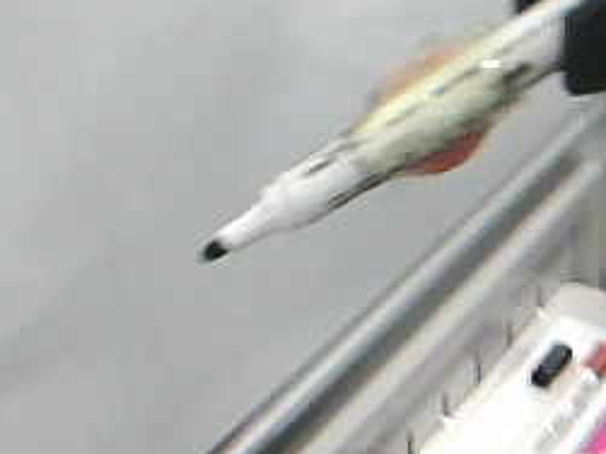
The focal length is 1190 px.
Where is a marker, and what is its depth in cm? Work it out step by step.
Pixel: (472, 83)
Edges: (428, 69), (473, 132)
Size in the image = sqrt((473 - 428)^2 + (132 - 69)^2) = 77 px
True size ≈ 1.7 cm
Depth = focal length * true size / size in the image = 1190 * 1.7 / 77 = 26.3 cm
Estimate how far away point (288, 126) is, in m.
0.457
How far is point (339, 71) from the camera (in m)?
0.474
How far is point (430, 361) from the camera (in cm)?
61.1
